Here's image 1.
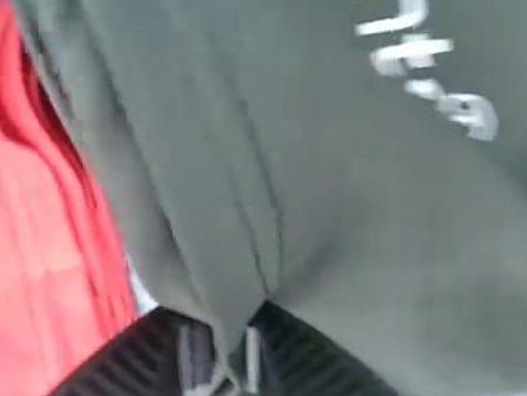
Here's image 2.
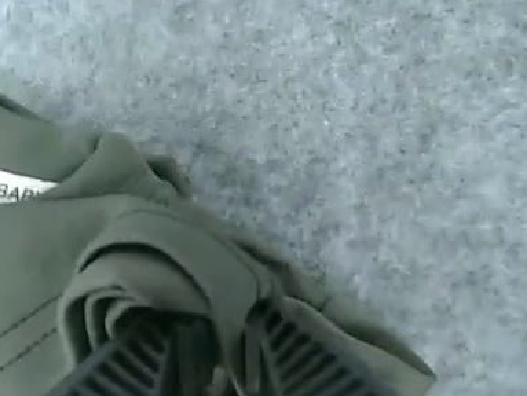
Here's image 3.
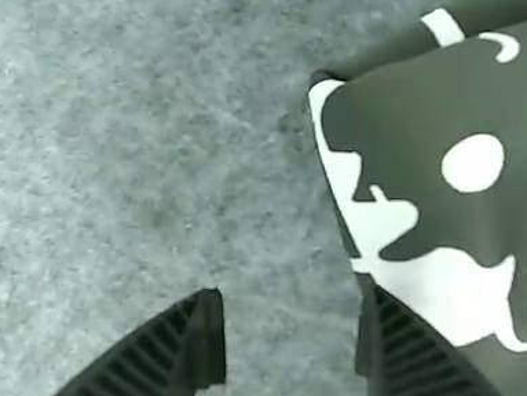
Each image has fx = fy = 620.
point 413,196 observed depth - 12cm
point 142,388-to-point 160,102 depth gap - 5cm
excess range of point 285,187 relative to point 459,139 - 3cm
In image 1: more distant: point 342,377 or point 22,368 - Point 22,368
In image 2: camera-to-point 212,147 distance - 18cm
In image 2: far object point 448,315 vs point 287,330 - Point 448,315
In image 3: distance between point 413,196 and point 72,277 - 9cm
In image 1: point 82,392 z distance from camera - 10cm
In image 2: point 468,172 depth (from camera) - 17cm
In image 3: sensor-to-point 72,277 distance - 16cm
